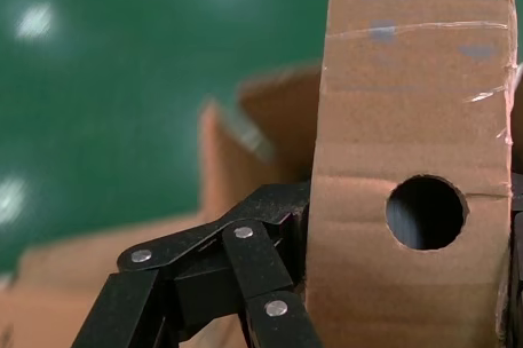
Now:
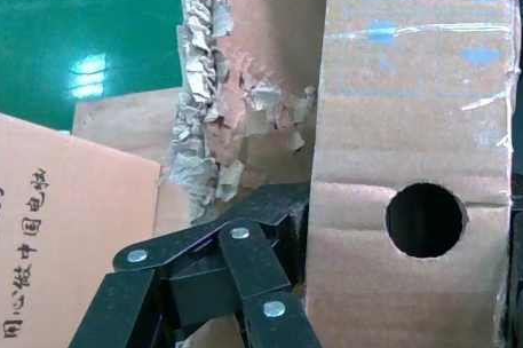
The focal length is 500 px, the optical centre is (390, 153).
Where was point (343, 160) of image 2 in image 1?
moved
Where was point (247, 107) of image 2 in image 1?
hidden
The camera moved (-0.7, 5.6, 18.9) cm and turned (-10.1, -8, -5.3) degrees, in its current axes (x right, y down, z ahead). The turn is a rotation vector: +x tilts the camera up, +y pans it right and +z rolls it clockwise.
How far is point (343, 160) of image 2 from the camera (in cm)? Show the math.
In image 1: it moved, so can't triangulate
Depth ~ 13.4 cm
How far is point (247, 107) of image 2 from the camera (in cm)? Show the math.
In image 1: hidden, so can't triangulate
Depth ~ 21.0 cm
